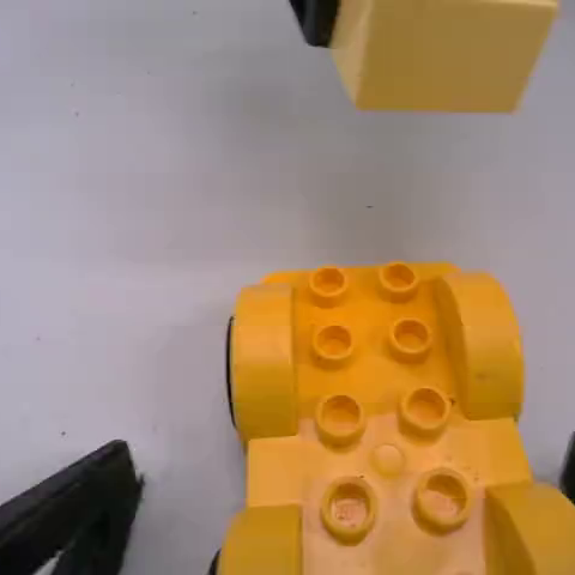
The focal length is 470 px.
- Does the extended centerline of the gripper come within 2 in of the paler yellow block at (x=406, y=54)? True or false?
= false
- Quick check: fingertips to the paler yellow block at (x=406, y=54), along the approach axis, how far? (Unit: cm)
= 1.6
